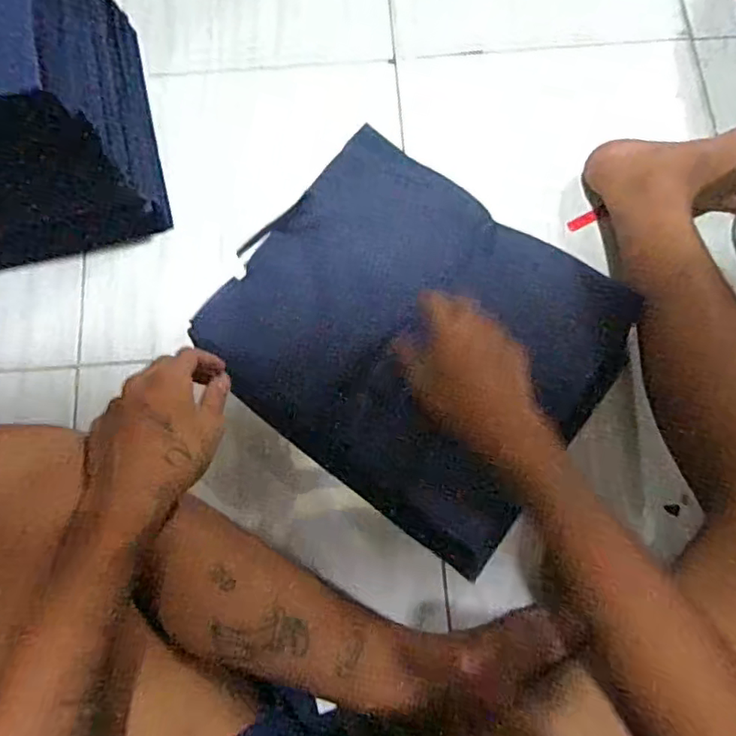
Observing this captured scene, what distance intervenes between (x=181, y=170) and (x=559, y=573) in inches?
24.61

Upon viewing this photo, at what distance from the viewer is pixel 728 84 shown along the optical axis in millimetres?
779

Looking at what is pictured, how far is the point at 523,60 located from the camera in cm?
78.3

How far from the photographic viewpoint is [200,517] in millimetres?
443

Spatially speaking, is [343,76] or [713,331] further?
[343,76]

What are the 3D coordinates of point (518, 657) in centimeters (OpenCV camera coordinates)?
(12.7, 24.5, 50.5)

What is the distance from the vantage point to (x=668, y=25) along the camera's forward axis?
78.1cm

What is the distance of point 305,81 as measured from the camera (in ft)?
2.544

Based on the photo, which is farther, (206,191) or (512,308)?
(206,191)

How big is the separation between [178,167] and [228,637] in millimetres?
558

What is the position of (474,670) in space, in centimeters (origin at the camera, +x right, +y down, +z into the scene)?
(9.1, 26.0, 51.4)

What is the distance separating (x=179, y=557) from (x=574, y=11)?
2.728ft

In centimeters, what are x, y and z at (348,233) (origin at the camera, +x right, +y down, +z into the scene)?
(-2.2, -15.0, 66.7)

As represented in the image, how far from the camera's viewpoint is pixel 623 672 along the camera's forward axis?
1.477 ft

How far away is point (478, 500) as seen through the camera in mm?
623

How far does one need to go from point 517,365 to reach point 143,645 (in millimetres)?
428

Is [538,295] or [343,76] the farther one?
[343,76]

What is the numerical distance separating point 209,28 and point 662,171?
590 mm

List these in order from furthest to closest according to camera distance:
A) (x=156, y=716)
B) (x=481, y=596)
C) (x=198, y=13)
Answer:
(x=198, y=13) > (x=481, y=596) > (x=156, y=716)

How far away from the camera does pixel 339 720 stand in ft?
1.648

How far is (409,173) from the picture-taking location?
665 millimetres

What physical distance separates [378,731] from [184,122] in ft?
2.334

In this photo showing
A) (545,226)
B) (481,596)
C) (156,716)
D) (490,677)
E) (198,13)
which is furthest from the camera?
(198,13)
